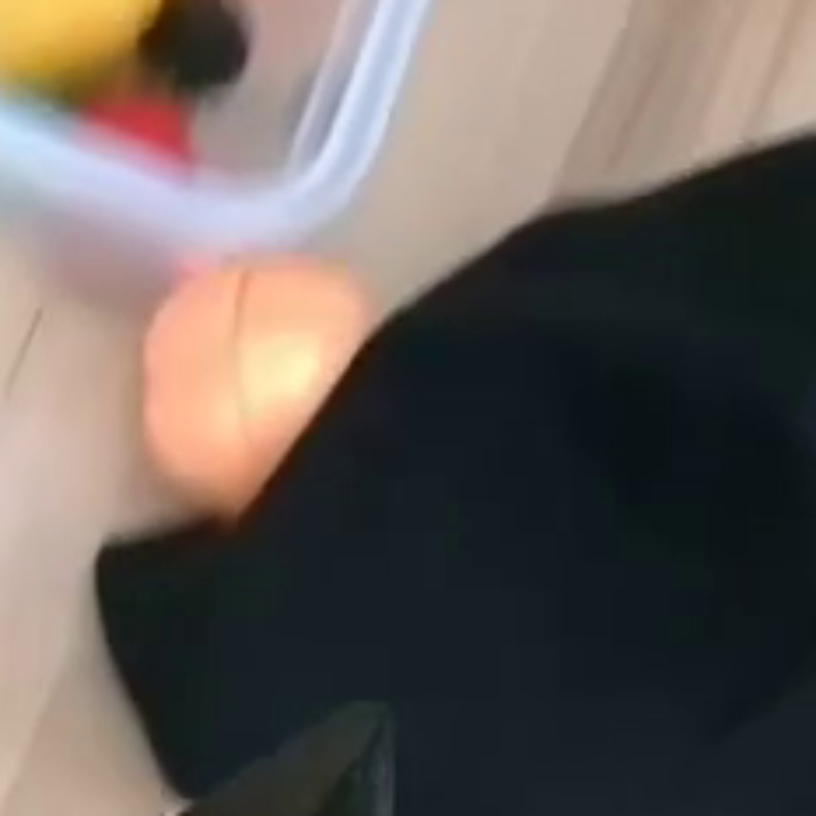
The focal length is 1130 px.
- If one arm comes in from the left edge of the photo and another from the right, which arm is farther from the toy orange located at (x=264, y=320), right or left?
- Right
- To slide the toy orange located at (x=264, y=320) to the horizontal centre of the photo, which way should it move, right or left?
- Right
